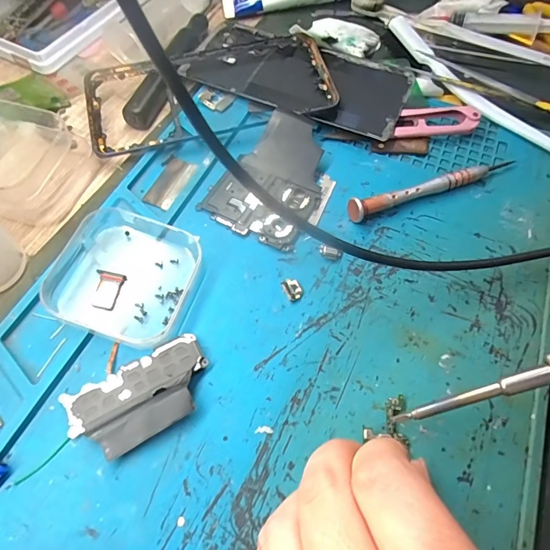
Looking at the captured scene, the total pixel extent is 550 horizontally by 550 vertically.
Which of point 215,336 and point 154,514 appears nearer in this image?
point 154,514

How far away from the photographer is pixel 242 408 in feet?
0.59

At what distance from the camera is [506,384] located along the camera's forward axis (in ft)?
0.53

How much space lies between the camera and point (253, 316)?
0.663ft

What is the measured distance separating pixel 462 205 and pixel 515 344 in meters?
0.09

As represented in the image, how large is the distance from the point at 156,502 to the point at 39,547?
0.04 m

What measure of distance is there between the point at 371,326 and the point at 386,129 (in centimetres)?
13.4

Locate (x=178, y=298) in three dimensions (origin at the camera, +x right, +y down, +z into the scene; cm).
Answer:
(-4.9, 1.2, 20.4)

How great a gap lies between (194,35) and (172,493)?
306mm

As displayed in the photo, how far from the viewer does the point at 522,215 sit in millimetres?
237

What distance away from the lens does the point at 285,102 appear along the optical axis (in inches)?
10.63

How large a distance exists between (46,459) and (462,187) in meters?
0.26

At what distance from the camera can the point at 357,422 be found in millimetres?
179

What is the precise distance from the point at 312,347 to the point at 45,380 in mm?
124

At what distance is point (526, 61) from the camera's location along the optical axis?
0.997ft

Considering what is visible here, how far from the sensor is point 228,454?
171 mm

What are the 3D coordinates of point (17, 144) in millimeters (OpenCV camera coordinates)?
(-166, -84, 259)

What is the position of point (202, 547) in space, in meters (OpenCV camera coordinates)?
(-0.028, 0.105, 0.154)

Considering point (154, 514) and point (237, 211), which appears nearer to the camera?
point (154, 514)

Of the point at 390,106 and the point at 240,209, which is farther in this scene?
the point at 390,106

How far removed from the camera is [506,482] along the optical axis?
168mm

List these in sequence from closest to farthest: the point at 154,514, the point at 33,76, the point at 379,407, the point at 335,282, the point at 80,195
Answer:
1. the point at 154,514
2. the point at 379,407
3. the point at 335,282
4. the point at 80,195
5. the point at 33,76

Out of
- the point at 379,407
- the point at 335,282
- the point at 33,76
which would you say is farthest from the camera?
the point at 33,76
